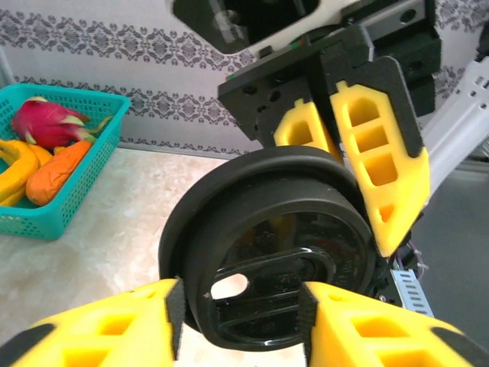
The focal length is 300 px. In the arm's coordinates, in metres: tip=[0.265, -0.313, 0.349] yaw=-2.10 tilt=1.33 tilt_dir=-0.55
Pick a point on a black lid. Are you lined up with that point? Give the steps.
Black lid: pixel (276, 251)
Where the gripper would land, going straight down: (233, 338)
Error right in the picture ~ 0.012 m
Error up in the picture ~ 0.019 m
Picture right, in the arm's axes = (cos(yaw), sin(yaw)) = (cos(-2.10), sin(-2.10)) = (-0.505, -0.863)
Picture up, in the arm's axes = (-sin(yaw), cos(yaw)) = (0.863, -0.505)
Move = error right * picture right + error up * picture up = 0.012 * (-0.505, -0.863) + 0.019 * (0.863, -0.505) = (0.010, -0.020) m
Goal = tip + move = (0.265, -0.313) + (0.010, -0.020) = (0.275, -0.333) m
Length of the move = sqrt(0.010**2 + (-0.020)**2) = 0.022 m
Lined up (within 0.02 m)? 0.022 >= 0.02, so no
